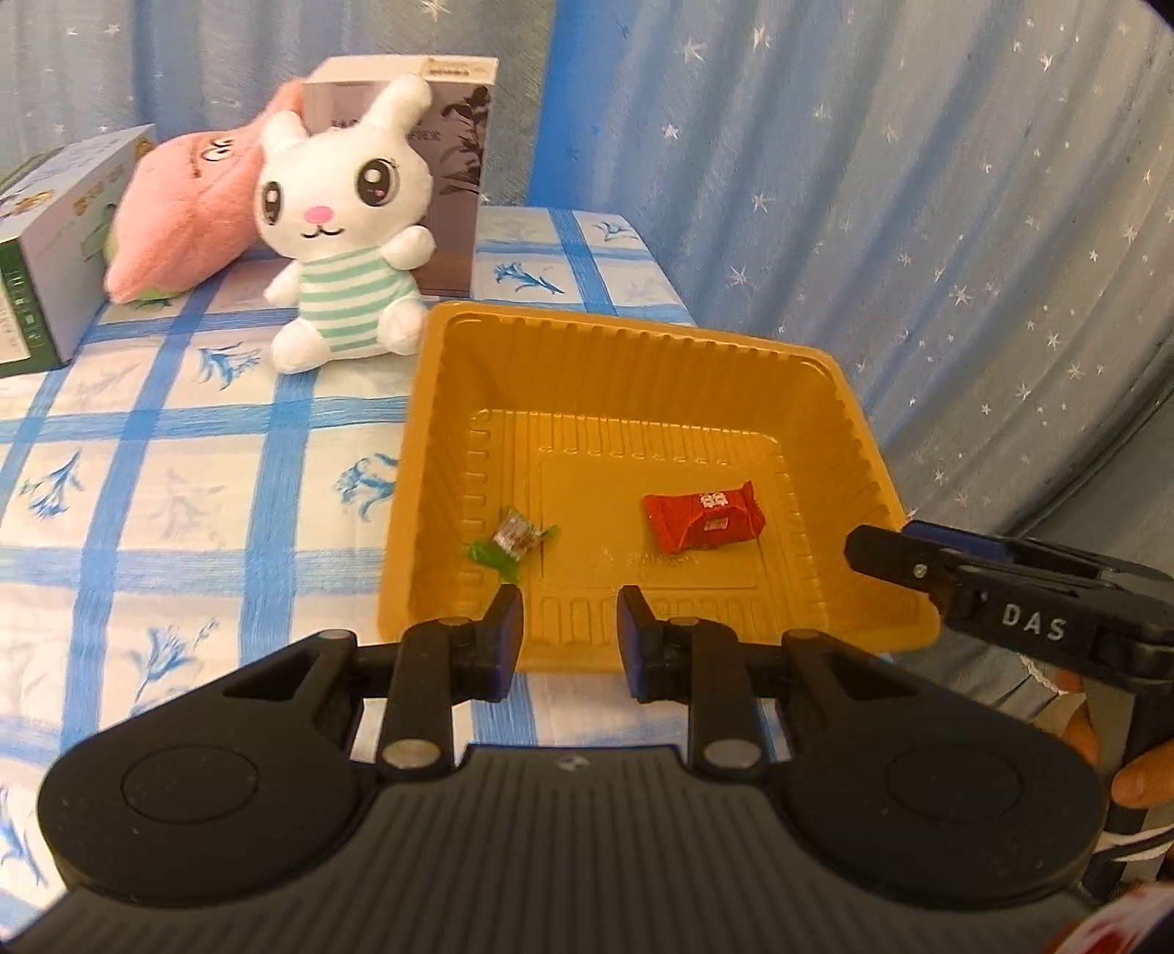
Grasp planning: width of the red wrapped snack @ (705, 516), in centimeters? roughly 3.4 cm
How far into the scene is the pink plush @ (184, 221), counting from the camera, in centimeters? Looks like 31.4 cm.
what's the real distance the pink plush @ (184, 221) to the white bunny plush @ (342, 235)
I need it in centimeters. roughly 16.8 cm
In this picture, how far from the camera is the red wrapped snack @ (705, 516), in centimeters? Somewhere near 29.7 cm.
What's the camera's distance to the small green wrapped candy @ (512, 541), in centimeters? The camera is 27.9 cm from the small green wrapped candy @ (512, 541).
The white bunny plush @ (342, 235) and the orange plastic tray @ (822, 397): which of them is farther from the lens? I'd go with the orange plastic tray.
